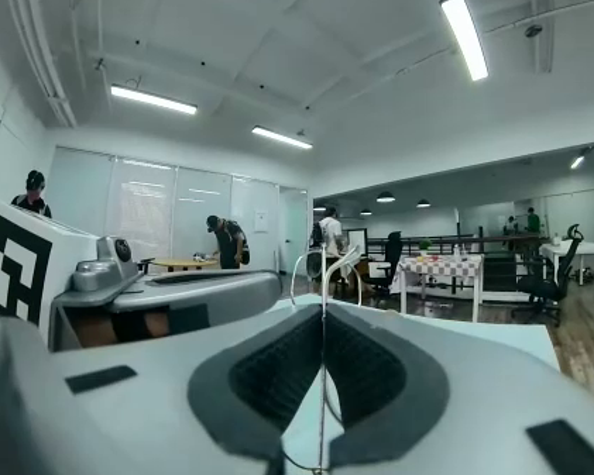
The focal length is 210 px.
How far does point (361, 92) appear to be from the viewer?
2.184 meters

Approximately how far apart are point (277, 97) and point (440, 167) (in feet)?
10.310

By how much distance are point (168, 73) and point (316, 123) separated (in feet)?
9.754

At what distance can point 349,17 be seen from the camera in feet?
5.422

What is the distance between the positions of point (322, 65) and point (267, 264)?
3.874 m

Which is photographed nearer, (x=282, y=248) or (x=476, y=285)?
(x=476, y=285)

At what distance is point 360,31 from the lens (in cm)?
183.6

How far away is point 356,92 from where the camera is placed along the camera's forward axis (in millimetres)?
3115

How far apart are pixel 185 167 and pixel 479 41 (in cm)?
448.6

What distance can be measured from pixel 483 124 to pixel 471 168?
2.363 feet

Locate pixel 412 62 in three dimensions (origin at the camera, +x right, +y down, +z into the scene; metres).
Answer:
(1.659, -2.531, 2.178)

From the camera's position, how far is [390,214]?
5.608 meters

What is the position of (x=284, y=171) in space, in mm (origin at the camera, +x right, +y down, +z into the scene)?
(-315, -1526, 4772)

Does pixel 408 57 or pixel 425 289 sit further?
pixel 425 289

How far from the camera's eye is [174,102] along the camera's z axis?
7.528 feet

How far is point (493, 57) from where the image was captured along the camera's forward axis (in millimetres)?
1546

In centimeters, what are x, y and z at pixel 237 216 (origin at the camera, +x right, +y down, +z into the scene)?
(-117.9, -40.2, 418.6)

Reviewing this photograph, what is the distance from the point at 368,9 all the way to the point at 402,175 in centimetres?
268.8

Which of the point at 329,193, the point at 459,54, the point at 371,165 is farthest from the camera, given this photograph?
the point at 329,193

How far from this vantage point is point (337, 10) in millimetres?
1572

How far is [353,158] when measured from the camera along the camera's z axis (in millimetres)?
4261

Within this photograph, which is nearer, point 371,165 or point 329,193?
point 371,165

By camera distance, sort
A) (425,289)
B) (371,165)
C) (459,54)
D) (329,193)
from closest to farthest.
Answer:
(459,54), (425,289), (371,165), (329,193)
